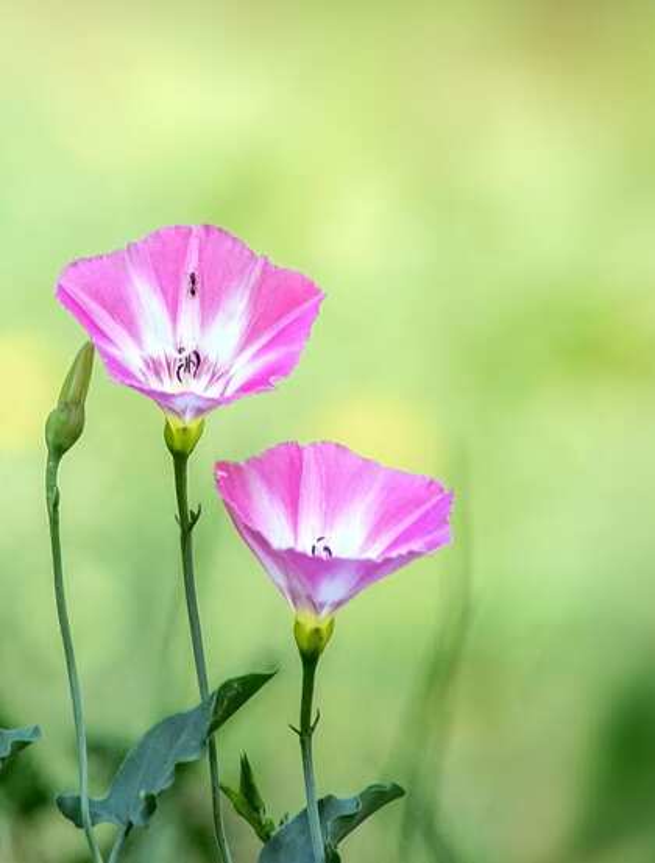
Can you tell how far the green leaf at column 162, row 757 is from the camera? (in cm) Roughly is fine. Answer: 24 cm.
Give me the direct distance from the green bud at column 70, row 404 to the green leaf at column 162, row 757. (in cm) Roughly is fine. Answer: 4 cm.
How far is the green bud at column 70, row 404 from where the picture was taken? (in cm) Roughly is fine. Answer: 23 cm.
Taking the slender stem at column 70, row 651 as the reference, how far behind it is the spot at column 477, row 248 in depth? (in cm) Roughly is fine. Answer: 4 cm.
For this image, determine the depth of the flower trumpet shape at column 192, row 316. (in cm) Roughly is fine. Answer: 24 cm.
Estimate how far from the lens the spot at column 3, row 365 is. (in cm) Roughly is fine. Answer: 26 cm.
